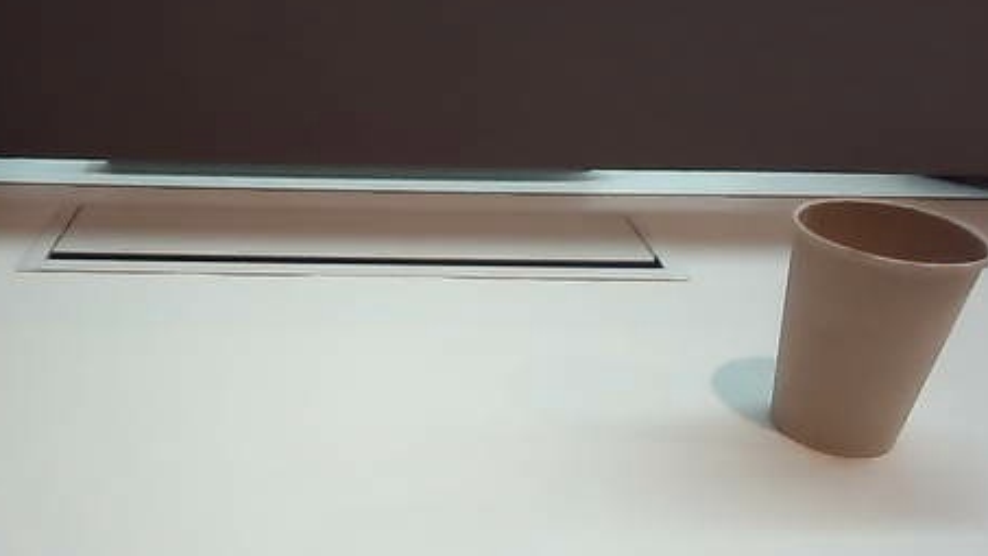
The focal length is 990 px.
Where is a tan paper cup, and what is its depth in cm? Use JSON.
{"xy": [882, 275], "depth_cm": 38.0}
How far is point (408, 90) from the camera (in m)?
0.661
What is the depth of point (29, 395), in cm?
45.6
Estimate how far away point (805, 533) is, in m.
0.384
